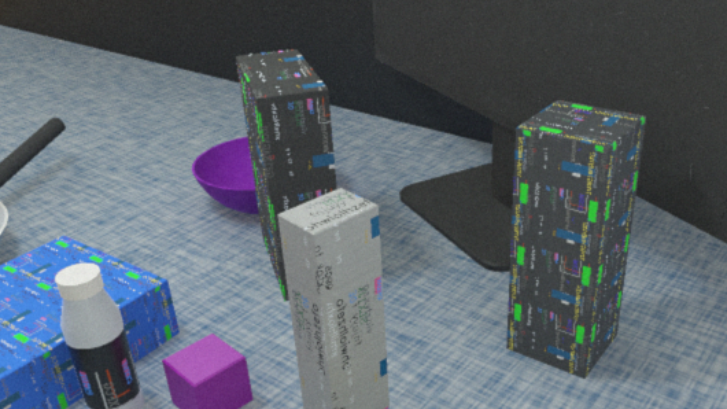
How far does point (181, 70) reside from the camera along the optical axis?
143.6 centimetres

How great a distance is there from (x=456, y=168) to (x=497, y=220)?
169mm

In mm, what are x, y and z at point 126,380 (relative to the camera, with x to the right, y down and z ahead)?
(-182, 137, 578)

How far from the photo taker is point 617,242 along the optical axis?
1.865 ft

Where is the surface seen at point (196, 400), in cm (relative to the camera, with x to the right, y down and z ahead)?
(-12.4, 14.7, 55.6)

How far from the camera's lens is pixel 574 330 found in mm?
579

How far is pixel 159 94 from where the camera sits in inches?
51.84

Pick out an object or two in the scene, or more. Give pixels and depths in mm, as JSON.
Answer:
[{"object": "box", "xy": [338, 323], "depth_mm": 471}, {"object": "bottle", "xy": [98, 346], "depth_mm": 552}]

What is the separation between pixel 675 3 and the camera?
54.6cm

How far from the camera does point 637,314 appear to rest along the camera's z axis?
26.16 inches

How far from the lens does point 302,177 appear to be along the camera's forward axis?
0.67 metres

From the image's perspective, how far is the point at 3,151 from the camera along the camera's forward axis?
111.4 centimetres
